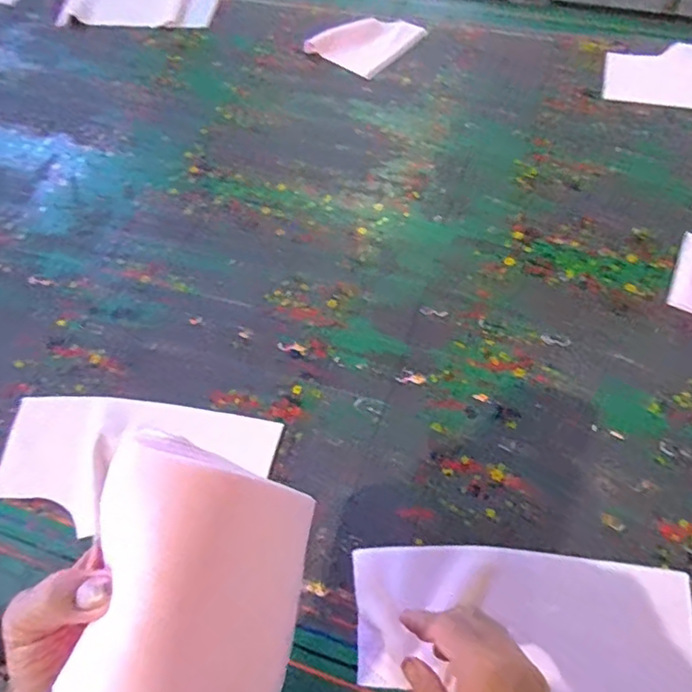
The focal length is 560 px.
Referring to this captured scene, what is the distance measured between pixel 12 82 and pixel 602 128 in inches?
38.98

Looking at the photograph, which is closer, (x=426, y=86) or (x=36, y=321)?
(x=36, y=321)

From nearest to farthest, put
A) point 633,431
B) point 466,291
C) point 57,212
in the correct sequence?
1. point 633,431
2. point 466,291
3. point 57,212

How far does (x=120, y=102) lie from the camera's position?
956mm

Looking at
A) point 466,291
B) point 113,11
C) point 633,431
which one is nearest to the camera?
point 633,431

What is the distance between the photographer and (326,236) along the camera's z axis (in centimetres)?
78.6

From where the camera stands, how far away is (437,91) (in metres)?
0.908

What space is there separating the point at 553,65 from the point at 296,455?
77.0 cm

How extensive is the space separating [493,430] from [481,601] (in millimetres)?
179

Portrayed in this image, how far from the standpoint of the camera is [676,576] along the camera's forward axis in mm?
535

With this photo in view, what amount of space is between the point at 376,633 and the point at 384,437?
7.84 inches

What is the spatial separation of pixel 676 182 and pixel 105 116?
89.5 centimetres

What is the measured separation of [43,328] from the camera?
74.1 centimetres

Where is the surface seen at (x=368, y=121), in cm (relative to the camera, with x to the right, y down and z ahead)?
(3.6, -36.0, 89.0)

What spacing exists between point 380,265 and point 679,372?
0.389 m

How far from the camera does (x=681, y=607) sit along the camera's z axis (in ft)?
1.715

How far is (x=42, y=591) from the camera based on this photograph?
0.272 metres

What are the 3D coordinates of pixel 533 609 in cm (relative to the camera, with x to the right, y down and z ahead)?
(17.7, 24.8, 52.7)

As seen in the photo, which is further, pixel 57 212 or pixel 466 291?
pixel 57 212

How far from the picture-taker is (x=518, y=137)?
0.847 meters

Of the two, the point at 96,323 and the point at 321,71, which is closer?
the point at 96,323

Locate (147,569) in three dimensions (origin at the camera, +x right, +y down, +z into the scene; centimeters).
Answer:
(-9.5, 10.7, 27.2)

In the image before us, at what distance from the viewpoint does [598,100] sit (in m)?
0.876
